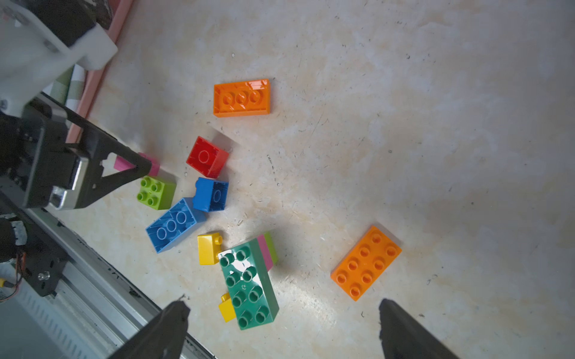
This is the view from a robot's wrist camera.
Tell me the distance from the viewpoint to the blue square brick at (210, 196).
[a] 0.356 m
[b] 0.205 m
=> [b] 0.205 m
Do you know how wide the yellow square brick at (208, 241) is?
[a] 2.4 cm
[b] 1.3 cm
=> [a] 2.4 cm
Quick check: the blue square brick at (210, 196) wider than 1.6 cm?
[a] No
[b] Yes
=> [b] Yes
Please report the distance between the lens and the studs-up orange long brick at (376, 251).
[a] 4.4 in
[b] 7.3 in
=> [b] 7.3 in
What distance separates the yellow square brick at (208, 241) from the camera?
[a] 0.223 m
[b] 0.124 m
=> [a] 0.223 m
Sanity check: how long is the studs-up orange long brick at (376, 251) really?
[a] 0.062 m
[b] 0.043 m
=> [a] 0.062 m
